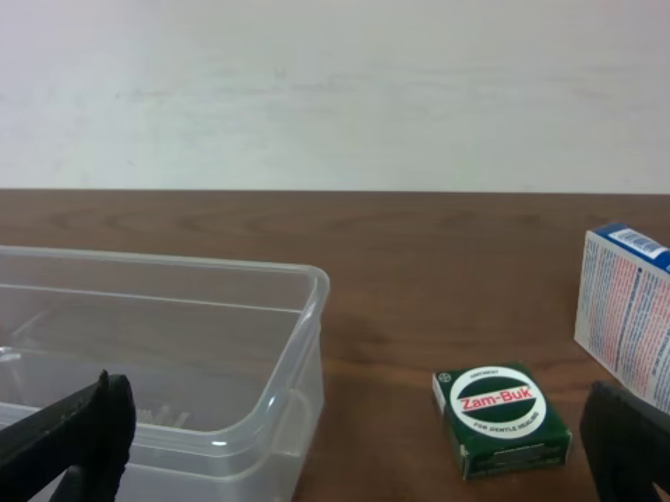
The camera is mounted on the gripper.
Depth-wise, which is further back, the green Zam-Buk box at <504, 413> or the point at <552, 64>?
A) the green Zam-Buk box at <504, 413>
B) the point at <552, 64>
B) the point at <552, 64>
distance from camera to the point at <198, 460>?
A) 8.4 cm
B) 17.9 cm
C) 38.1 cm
B) 17.9 cm
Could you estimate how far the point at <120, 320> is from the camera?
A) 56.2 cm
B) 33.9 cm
B) 33.9 cm
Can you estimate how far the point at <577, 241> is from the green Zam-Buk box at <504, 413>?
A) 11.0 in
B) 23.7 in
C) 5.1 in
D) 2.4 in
A) 11.0 in
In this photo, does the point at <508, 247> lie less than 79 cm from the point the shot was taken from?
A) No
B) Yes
B) Yes
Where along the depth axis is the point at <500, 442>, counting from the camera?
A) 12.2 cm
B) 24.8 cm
B) 24.8 cm
